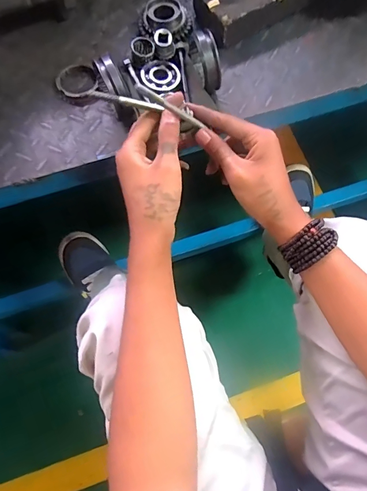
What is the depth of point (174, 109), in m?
0.366
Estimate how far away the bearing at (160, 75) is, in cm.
47.8
